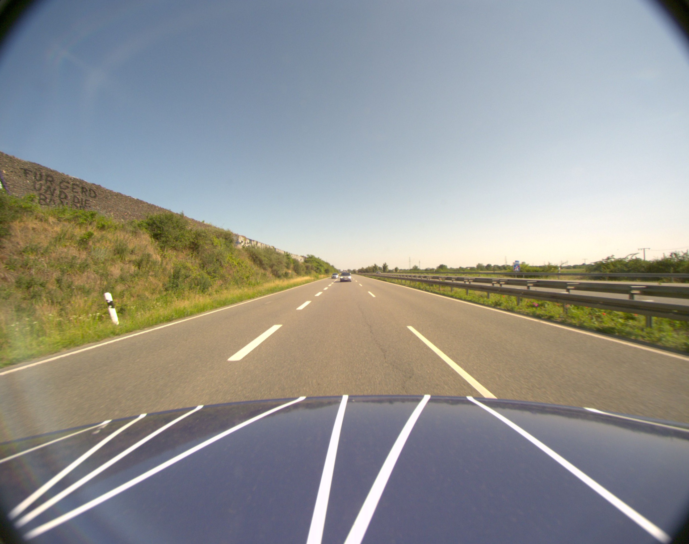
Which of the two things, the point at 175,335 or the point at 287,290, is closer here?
the point at 175,335

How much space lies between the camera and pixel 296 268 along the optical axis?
176ft

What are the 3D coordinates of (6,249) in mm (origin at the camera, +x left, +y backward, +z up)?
(12246, -8734, 925)

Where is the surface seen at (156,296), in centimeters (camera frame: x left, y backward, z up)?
(1015, -1299, -114)

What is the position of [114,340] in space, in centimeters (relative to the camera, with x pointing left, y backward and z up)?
(640, -670, -182)

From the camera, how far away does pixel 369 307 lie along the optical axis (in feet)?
34.6

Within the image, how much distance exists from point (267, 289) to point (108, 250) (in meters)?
9.92

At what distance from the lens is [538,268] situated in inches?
1307

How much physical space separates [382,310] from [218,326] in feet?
19.6

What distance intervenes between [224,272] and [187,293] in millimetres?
6726

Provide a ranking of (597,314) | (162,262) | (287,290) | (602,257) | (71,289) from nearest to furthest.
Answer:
(597,314)
(71,289)
(162,262)
(287,290)
(602,257)

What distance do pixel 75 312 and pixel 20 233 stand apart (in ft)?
15.0

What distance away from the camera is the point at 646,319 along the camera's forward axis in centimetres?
509

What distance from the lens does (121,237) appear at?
46.4 feet

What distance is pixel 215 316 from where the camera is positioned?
33.3 ft

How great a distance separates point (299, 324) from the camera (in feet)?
25.6

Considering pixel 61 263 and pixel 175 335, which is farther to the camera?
pixel 61 263

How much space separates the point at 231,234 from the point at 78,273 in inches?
661

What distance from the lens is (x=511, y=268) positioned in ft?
126

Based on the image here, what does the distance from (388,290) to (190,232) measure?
16.5 m

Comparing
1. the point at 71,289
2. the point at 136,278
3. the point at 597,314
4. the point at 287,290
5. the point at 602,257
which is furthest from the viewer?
the point at 602,257

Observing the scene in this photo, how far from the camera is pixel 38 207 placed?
36.6 feet

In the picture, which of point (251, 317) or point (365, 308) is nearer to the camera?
point (251, 317)
